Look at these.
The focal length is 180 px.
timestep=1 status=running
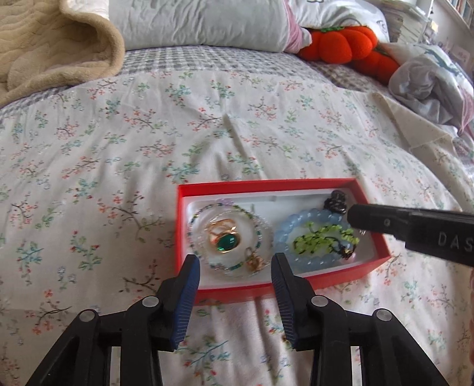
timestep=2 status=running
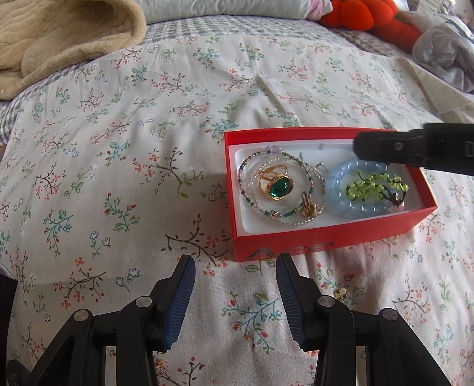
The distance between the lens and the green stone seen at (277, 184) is 16 cm.
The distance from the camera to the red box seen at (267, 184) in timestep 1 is 20 cm.
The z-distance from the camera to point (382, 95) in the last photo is 35 cm.
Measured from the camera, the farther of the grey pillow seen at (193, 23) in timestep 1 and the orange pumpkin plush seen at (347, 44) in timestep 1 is the orange pumpkin plush.
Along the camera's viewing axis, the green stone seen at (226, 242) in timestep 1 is 17 cm out.
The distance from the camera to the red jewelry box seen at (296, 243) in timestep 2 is 15 cm.
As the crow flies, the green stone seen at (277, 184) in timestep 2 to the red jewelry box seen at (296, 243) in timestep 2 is 4 cm.
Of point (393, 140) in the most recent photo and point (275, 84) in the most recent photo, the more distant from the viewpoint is point (275, 84) in the most recent photo.
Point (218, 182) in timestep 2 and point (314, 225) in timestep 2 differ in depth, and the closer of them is point (314, 225) in timestep 2.
